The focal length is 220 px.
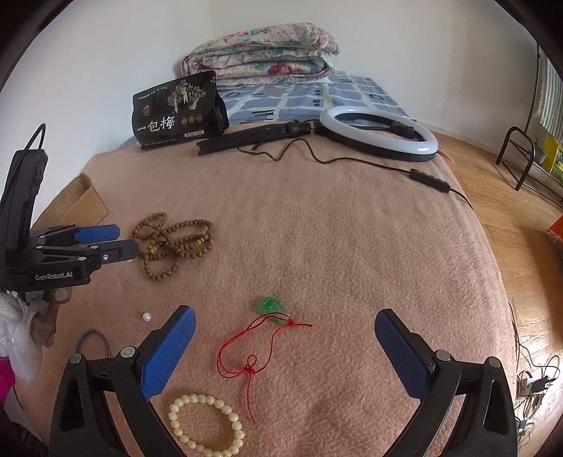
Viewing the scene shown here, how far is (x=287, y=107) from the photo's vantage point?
54.9cm

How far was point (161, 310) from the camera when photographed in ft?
0.58

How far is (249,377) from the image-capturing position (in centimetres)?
14.0

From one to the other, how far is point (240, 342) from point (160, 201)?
0.800 feet

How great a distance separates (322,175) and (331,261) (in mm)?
139

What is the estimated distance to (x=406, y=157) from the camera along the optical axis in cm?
29.7

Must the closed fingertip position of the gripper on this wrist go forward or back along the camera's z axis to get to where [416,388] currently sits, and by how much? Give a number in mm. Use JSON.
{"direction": "back", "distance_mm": 72}

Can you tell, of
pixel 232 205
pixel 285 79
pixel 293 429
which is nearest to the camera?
pixel 293 429

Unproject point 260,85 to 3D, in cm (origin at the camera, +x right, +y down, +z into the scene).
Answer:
(-10.2, -72.5, 79.2)

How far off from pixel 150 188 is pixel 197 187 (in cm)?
10.3

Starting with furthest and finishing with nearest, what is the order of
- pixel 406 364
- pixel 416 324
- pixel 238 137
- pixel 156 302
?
pixel 238 137 > pixel 156 302 > pixel 416 324 > pixel 406 364

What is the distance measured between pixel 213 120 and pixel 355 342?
0.44 m

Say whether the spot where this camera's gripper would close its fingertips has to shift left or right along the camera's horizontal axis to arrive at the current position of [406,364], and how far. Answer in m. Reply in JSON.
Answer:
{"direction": "right", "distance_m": 0.050}

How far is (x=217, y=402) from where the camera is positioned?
4.95 inches

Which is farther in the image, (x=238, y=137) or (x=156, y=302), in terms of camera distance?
(x=238, y=137)

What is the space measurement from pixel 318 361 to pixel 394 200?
0.21 meters

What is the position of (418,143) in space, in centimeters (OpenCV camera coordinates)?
(23.5, -17.3, 29.1)

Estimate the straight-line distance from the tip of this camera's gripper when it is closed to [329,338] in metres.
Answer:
0.06

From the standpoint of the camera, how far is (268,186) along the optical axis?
0.28 metres

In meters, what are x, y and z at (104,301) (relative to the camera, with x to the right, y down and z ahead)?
(-0.210, 0.068, 0.184)

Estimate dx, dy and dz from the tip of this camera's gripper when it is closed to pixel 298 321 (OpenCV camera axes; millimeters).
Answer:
(11, 25, 36)

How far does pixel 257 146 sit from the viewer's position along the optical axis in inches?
13.91

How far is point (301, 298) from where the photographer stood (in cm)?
17.8

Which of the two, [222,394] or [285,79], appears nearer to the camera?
[222,394]

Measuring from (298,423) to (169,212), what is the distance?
28.0 cm

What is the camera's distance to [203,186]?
0.29 meters

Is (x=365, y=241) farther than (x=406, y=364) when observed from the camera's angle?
Yes
